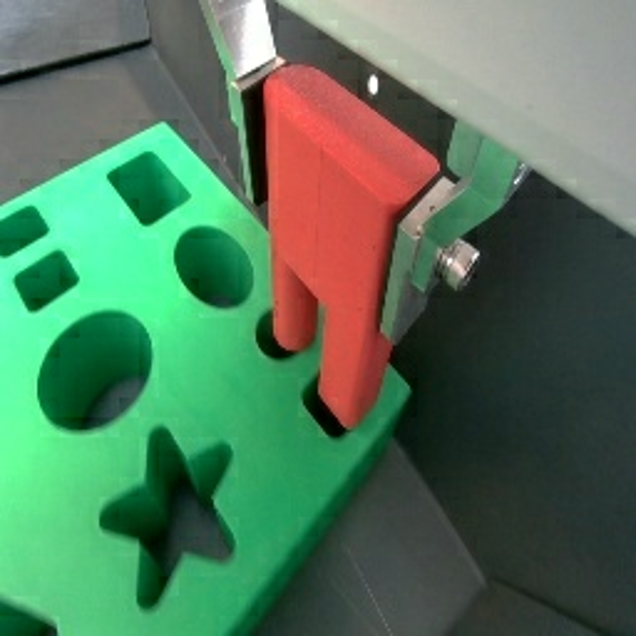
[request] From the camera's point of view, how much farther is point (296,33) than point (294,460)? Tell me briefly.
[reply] 6.7 cm, approximately.
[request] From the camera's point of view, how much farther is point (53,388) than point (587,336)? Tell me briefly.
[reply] 4.8 cm, approximately.
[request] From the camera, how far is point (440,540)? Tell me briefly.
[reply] 21.1 cm, roughly.
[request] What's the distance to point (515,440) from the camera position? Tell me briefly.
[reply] 17.7 cm or so.
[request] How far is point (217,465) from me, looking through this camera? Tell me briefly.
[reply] 18.5 cm or so.
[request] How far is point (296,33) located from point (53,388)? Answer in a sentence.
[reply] The distance is about 20.6 cm.
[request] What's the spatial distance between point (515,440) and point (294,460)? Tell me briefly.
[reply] Straight line: 10.2 cm.
